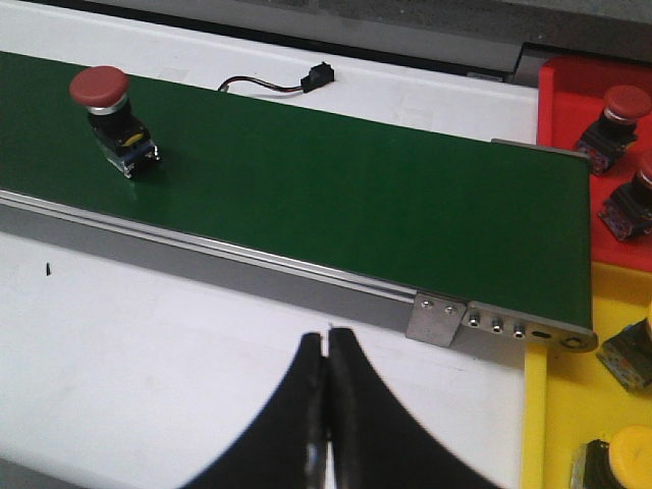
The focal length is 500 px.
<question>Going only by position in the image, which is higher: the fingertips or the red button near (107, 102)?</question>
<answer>the red button near (107, 102)</answer>
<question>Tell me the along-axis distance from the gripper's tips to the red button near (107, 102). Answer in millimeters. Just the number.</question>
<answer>247</answer>
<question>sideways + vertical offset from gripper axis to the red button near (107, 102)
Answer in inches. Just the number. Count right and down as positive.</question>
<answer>(-5.8, -1.3)</answer>
